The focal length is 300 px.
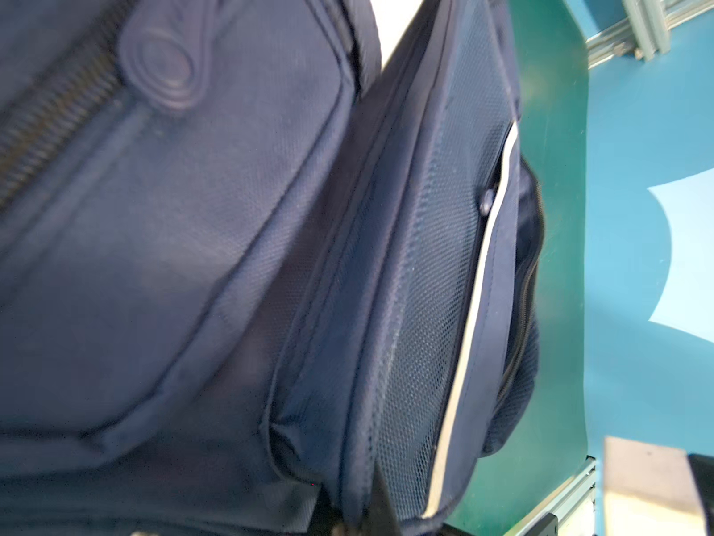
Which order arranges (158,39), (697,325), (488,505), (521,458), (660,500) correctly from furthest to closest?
(697,325), (521,458), (488,505), (660,500), (158,39)

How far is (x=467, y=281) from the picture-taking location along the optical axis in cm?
13.9

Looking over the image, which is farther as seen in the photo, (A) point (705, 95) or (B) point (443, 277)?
(A) point (705, 95)

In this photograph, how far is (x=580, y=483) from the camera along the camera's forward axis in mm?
462

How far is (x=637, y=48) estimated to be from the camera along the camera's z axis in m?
0.473

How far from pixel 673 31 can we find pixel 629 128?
0.133 metres

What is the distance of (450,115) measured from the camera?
12.1 cm

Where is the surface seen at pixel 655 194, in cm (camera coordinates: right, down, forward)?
(44.0, -10.1, 45.0)

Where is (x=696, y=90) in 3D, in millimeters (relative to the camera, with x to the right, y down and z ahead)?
(478, -234, 436)

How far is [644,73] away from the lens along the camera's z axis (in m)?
0.473

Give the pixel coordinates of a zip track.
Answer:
(527, 286)

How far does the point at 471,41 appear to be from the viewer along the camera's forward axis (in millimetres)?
137

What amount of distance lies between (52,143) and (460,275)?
0.439 feet

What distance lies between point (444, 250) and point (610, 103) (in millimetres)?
575

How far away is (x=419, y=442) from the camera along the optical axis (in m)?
0.128

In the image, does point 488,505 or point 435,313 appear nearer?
point 435,313

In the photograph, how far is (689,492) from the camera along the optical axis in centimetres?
9.3

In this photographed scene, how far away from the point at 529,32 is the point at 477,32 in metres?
0.319

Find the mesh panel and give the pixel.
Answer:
[429, 278]
